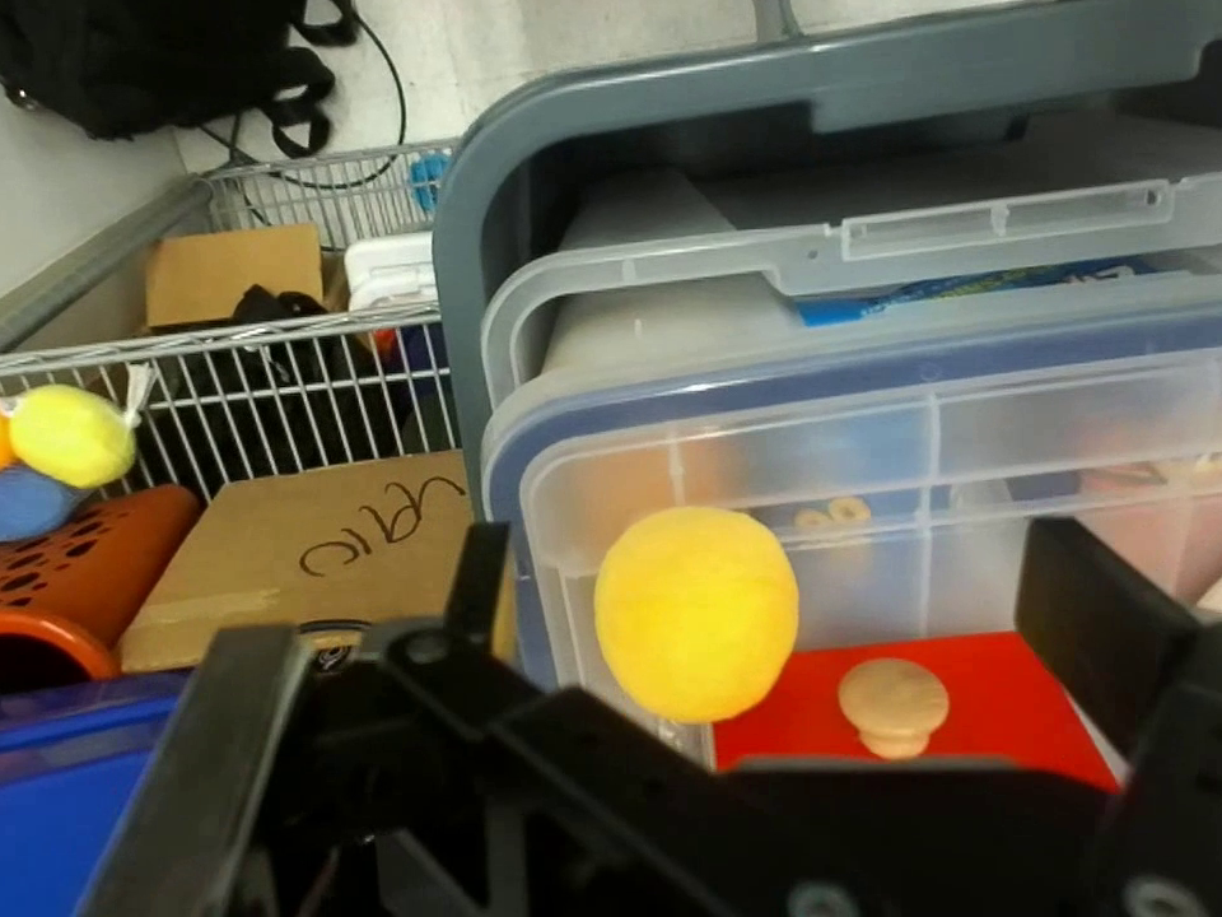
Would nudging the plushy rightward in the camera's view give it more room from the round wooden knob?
No.

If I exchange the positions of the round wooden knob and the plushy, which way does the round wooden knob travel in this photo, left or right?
Left.

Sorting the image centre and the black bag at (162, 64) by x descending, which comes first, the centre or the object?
The centre.

